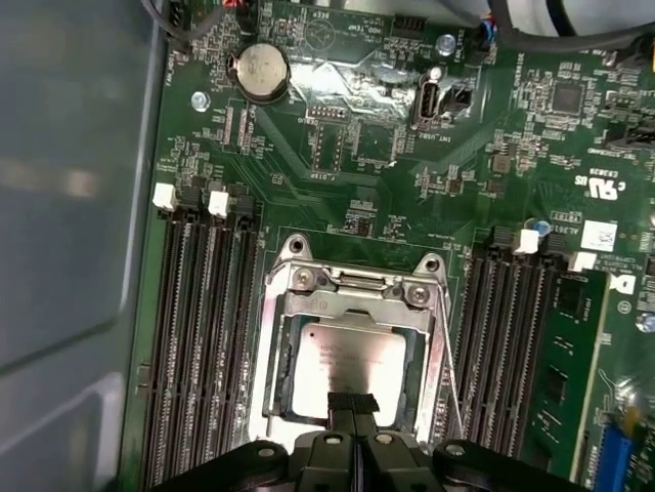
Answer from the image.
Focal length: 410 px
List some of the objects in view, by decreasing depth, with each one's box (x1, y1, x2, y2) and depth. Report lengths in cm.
1. black memory slot: [139, 219, 184, 491]; 17.1 cm
2. black memory slot: [192, 225, 233, 465]; 16.8 cm
3. black memory slot: [218, 230, 257, 454]; 16.7 cm
4. black memory slot: [172, 224, 209, 475]; 16.6 cm
5. black memory slot: [460, 261, 496, 440]; 16.6 cm
6. black memory slot: [491, 265, 531, 452]; 16.6 cm
7. black memory slot: [164, 223, 200, 480]; 16.6 cm
8. black memory slot: [445, 258, 485, 438]; 16.5 cm
9. black memory slot: [479, 263, 520, 448]; 16.5 cm
10. black memory slot: [469, 261, 509, 443]; 16.4 cm
11. green computer motherboard: [121, 0, 655, 491]; 16.3 cm
12. black memory slot: [499, 265, 541, 456]; 16.3 cm
13. blue connector: [594, 424, 632, 492]; 16.2 cm
14. metal CPU socket: [292, 323, 406, 426]; 16.1 cm
15. silver CPU processor: [249, 234, 450, 450]; 16.1 cm
16. black memory slot: [510, 268, 557, 456]; 16.0 cm
17. black USB port: [410, 69, 441, 129]; 15.2 cm
18. black cable: [140, 0, 222, 42]; 14.8 cm
19. black cable: [488, 0, 655, 53]; 14.4 cm

